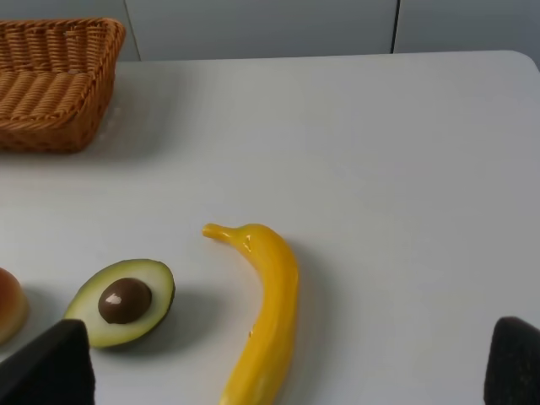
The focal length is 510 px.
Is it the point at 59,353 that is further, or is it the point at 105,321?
the point at 105,321

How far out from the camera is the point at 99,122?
1.972ft

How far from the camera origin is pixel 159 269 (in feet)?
1.335

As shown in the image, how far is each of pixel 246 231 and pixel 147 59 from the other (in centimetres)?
48.5

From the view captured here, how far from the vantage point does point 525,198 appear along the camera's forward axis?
0.499 metres

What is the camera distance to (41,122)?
52.1cm

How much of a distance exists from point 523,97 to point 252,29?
385mm

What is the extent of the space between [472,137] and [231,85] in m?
0.296

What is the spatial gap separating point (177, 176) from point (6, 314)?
8.34 inches

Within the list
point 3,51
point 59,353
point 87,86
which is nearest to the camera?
point 59,353

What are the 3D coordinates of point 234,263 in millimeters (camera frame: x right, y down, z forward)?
(-33, 54, 458)

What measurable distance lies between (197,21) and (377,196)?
42.8 centimetres

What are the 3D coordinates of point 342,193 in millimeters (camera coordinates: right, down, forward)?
(70, -10, 513)

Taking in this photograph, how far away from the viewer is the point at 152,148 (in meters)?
0.575

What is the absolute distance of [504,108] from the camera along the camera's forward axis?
0.598 meters

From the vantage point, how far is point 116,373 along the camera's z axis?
39.4 centimetres

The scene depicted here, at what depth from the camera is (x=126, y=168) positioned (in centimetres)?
55.4

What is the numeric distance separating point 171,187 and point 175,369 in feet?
0.653

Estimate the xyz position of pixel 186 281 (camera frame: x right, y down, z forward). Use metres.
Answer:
(-0.074, 0.068, 0.447)

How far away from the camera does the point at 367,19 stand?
0.742m

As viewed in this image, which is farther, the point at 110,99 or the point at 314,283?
the point at 110,99

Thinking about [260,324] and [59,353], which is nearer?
[59,353]

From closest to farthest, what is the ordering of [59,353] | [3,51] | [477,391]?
[59,353]
[477,391]
[3,51]
